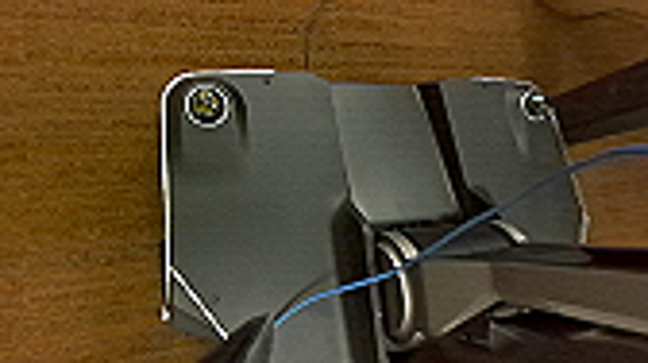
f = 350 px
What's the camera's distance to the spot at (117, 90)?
About 22.6 in.

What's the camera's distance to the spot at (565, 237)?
About 22.2 in.

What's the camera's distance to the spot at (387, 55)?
About 28.8 in.

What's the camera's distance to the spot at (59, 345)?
About 21.2 in.

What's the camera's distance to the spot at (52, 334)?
About 20.1 in.

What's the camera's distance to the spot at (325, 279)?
About 16.4 in.

